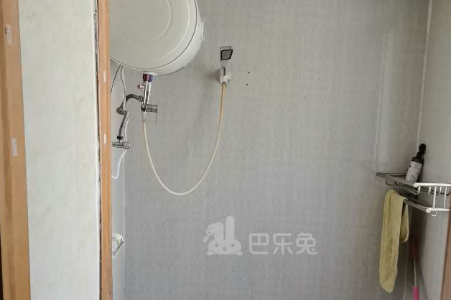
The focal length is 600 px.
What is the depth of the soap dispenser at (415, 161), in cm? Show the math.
Opposite edges: (423, 143), (410, 184)
True size: about 20.5 cm
Apparent size = sqrt((423 - 410)^2 + (184 - 143)^2) = 43 px
Distance from the camera = focal length * true size / apparent size = 600 * 20.5 / 43 = 286.0 cm
